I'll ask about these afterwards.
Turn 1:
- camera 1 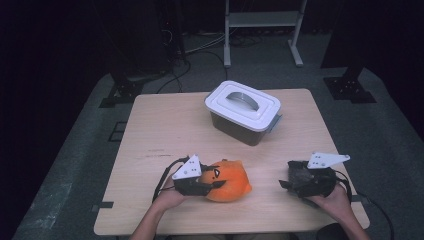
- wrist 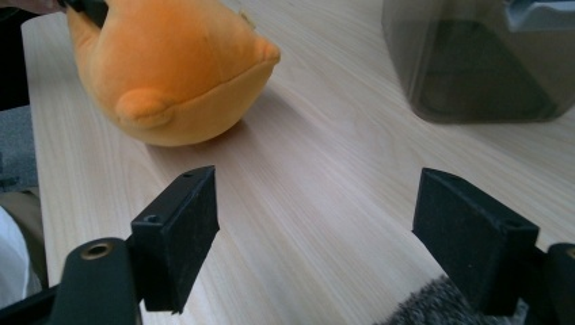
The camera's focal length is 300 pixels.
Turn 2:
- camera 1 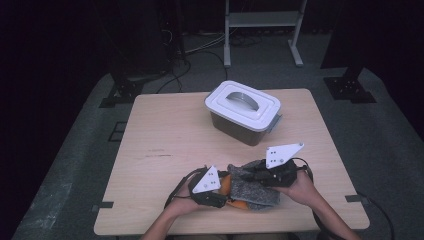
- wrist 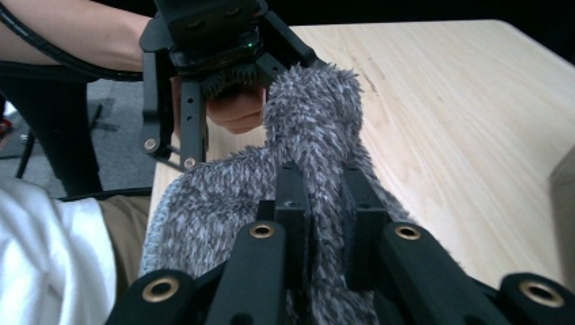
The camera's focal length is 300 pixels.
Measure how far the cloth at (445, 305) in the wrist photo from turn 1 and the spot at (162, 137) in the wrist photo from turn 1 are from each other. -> Estimated: 0.181 m.
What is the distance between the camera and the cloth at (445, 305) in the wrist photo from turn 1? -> Depth: 0.144 m.
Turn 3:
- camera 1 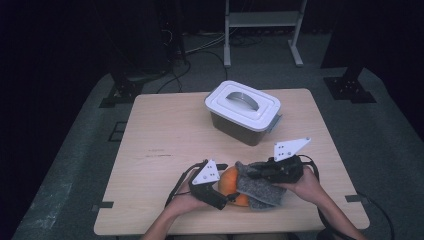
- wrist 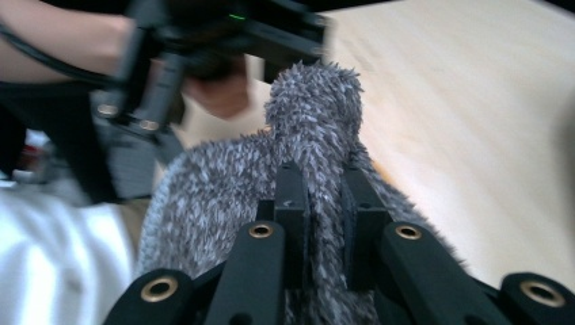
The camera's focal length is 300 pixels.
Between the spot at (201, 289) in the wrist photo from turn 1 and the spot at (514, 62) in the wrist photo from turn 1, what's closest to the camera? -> The spot at (201, 289) in the wrist photo from turn 1 is closer.
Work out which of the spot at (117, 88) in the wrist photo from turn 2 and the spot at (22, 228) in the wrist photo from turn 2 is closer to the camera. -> The spot at (22, 228) in the wrist photo from turn 2 is in front.
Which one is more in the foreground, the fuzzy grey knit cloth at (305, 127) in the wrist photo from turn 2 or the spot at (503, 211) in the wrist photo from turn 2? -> Going with the fuzzy grey knit cloth at (305, 127) in the wrist photo from turn 2.
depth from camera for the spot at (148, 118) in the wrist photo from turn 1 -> Somewhere near 0.160 m.
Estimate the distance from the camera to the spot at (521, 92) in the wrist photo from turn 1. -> 0.217 m, roughly.
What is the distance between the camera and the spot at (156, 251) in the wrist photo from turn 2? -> Somewhere near 0.090 m.
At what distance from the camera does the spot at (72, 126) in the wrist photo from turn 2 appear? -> That's 0.382 m.
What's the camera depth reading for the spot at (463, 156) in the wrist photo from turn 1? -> Somewhere near 0.222 m.
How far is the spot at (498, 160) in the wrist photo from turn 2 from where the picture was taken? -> It's about 0.310 m away.
